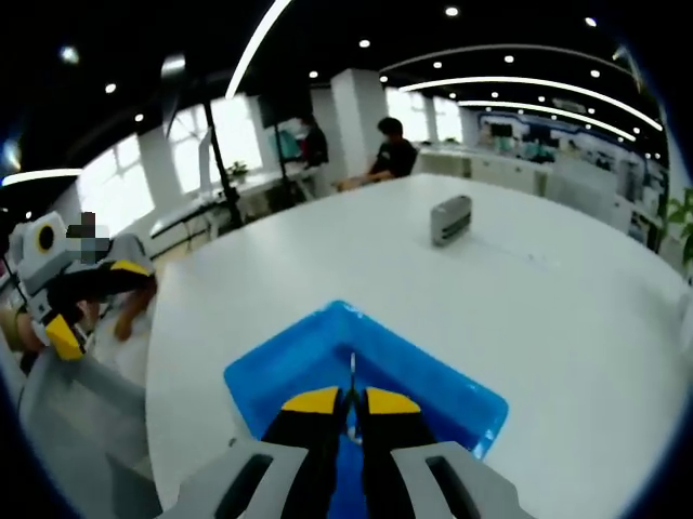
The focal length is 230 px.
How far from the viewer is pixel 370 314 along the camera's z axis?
0.861ft

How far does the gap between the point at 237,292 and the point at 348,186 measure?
189.3cm

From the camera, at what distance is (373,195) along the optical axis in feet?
2.41

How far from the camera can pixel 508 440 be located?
0.360 feet

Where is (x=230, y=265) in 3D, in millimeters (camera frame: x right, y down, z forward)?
(-251, -21, 436)

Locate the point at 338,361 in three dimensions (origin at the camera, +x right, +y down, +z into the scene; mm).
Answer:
(-11, 82, 206)

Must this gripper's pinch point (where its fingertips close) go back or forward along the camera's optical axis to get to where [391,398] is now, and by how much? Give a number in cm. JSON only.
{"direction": "back", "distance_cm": 3.4}

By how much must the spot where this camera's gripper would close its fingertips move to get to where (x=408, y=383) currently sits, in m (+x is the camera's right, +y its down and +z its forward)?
(0.042, 0.023, 0.036)

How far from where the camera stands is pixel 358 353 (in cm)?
20.5

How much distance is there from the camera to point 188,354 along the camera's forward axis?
0.23m

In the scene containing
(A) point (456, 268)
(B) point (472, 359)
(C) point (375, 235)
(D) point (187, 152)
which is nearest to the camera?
(B) point (472, 359)

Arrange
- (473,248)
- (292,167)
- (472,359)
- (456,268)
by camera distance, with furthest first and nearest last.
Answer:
(292,167)
(473,248)
(456,268)
(472,359)

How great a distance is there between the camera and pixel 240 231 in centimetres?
62.0

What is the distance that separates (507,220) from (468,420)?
1.649ft

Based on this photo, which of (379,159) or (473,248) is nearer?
(473,248)

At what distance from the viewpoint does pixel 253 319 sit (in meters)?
0.28

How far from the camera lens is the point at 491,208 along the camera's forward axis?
0.52 m

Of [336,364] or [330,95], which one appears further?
[330,95]

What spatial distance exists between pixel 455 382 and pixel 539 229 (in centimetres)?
48.9

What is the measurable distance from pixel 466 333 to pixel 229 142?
439.0 centimetres

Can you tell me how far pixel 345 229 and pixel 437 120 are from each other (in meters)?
6.38

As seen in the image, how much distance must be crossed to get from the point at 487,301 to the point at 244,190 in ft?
6.78

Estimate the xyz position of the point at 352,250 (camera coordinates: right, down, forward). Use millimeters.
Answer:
(5, -44, 405)

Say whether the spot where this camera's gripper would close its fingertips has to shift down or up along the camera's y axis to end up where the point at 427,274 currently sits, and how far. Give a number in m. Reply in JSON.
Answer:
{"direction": "up", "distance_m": 0.063}

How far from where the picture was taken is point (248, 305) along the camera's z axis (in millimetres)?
308

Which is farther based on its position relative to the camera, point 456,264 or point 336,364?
point 456,264

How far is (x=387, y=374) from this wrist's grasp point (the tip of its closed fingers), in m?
0.07
